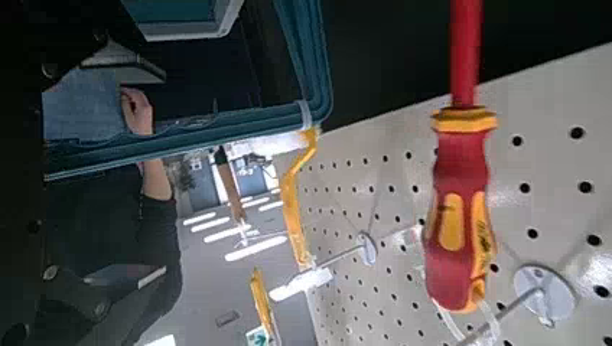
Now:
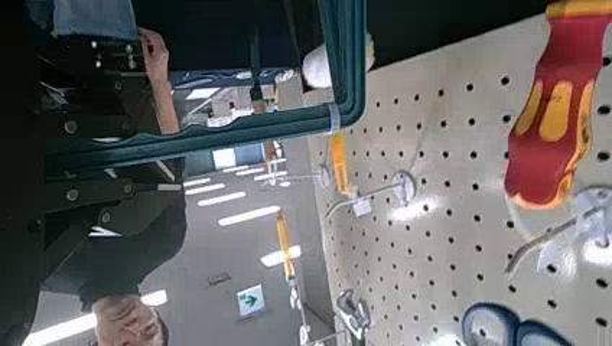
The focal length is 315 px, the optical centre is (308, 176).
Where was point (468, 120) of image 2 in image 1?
[412, 187]
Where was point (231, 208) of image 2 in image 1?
[237, 242]
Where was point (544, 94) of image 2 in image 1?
[440, 204]
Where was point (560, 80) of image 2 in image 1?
[450, 192]
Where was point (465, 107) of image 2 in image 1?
[407, 174]
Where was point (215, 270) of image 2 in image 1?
[223, 308]
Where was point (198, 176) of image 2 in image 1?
[204, 211]
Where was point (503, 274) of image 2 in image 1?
out of view
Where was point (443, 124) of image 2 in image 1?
[391, 189]
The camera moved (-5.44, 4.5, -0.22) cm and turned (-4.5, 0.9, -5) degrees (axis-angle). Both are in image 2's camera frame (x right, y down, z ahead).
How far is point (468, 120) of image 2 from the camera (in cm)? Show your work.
In image 1: (412, 187)
Lens distortion: small
Without the rotation = (412, 187) rotated by (4.5, -0.9, 5) degrees = (406, 171)
Parallax in x = 406 - 468 = -62 px
Pixels from centre = 406 - 308 = 98 px
Depth = (focal length * move right - pixels from centre * move ahead) / parallax = (315 * (-5.44) - 98 * (-0.22)) / (-62) = (-1713.6 - (-21.56)) / (-62) = -1692.04 / (-62) = 27.3 cm
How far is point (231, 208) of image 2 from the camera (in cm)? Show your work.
In image 1: (237, 242)
Lens distortion: small
Without the rotation = (237, 242) rotated by (4.5, -0.9, 5) degrees = (228, 210)
Parallax in x = 228 - 231 = -3 px, too small to triangulate
Depth by eye ~ 434.2 cm
